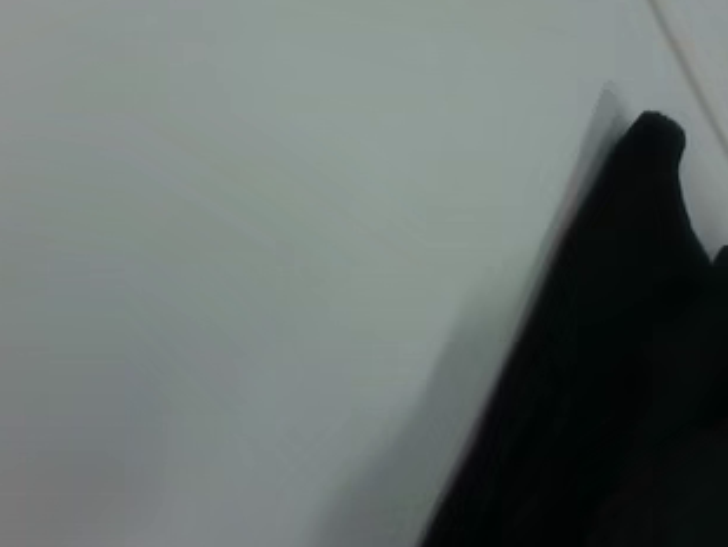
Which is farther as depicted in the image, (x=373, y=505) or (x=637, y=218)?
(x=637, y=218)

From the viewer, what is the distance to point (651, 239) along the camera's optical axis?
0.30m

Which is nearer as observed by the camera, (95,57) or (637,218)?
(95,57)

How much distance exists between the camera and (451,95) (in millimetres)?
269

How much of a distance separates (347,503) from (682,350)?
0.312ft

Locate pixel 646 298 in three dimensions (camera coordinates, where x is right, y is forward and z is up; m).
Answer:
(0.057, 0.295, -0.005)

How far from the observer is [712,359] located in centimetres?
29.2

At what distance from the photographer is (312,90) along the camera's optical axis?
0.766 feet

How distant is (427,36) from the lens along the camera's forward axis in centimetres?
26.6

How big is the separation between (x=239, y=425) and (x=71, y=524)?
3.5 cm

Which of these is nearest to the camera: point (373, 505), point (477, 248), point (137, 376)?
point (137, 376)

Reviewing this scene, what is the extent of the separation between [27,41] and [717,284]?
179 millimetres

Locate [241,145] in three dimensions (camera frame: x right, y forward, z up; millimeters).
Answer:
(-19, 216, 20)

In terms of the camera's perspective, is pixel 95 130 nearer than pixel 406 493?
Yes

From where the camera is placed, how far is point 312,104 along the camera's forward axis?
233mm

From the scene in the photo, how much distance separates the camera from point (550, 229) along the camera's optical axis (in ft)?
0.95

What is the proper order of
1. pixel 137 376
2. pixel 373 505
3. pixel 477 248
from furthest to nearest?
pixel 477 248
pixel 373 505
pixel 137 376

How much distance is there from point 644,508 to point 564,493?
14 mm

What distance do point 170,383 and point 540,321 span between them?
0.10 m

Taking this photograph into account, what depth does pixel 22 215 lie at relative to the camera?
0.18 meters

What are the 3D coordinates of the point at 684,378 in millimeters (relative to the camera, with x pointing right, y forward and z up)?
(61, 283, -20)

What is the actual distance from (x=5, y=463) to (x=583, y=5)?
0.640ft

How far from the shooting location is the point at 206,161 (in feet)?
0.69
